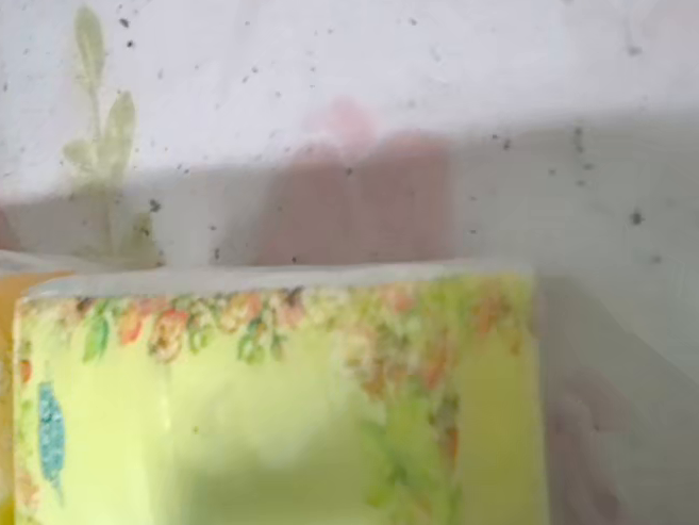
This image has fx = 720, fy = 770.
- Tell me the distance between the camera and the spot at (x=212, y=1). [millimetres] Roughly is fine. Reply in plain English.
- Seen from the camera, the spot at (x=212, y=1) lies at a depth of 178mm.
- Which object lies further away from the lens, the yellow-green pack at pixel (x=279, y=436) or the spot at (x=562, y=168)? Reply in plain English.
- Of the yellow-green pack at pixel (x=279, y=436) and the spot at (x=562, y=168), the camera is farther from the spot at (x=562, y=168).
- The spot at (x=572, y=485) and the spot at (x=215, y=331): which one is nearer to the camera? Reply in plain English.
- When the spot at (x=572, y=485) and the spot at (x=215, y=331) are compared by distance to the camera, the closer is the spot at (x=215, y=331).
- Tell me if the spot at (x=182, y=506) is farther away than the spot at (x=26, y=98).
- no
